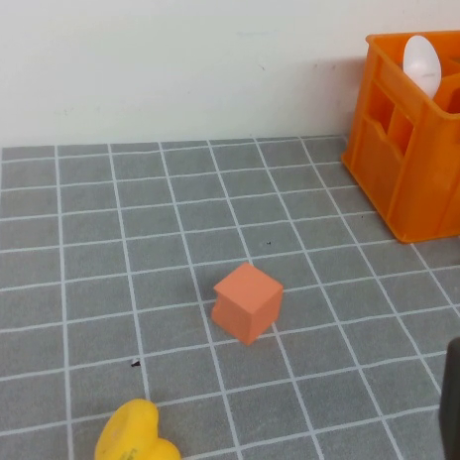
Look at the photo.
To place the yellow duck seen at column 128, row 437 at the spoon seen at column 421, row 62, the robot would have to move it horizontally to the right in the image.
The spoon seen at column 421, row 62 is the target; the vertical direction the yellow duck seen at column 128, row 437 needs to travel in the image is up.
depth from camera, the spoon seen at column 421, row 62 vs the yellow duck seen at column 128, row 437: farther
